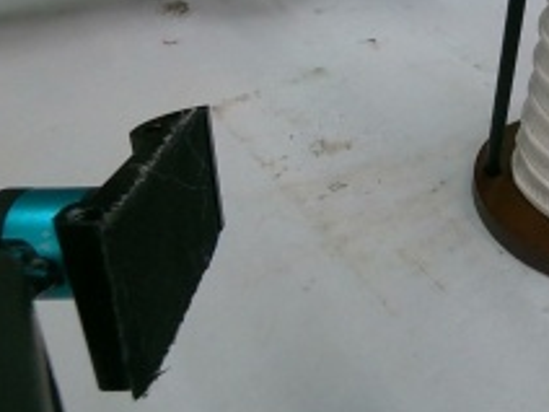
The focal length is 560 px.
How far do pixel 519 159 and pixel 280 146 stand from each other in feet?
0.399

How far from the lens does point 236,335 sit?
0.218 m

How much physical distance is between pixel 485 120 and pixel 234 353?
18.1cm

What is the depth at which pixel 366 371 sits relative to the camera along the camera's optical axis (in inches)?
7.82

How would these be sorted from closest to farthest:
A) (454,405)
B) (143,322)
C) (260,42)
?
1. (143,322)
2. (454,405)
3. (260,42)

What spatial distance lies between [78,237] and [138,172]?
15mm

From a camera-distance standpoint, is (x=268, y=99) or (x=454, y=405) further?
(x=268, y=99)

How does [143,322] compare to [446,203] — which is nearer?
[143,322]

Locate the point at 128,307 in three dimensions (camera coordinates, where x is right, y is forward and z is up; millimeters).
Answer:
(-19, 82, -14)

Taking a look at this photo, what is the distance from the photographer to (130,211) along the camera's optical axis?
0.270 ft

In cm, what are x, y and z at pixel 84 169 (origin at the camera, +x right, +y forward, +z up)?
(-9.4, 30.2, 1.9)

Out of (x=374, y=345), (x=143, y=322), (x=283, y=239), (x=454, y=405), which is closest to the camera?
(x=143, y=322)

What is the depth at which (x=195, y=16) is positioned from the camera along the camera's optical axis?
1.368ft

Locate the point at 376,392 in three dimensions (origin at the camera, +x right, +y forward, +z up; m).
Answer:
(0.035, 0.193, -0.064)

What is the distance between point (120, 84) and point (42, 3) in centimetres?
15.1

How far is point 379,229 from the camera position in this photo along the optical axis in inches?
9.69

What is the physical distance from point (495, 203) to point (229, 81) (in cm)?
18.4

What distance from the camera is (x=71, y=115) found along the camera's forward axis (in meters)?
0.339

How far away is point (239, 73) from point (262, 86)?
0.071 ft

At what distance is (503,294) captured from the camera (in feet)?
0.696

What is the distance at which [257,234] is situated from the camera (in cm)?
25.4

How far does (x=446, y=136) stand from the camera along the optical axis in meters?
0.287
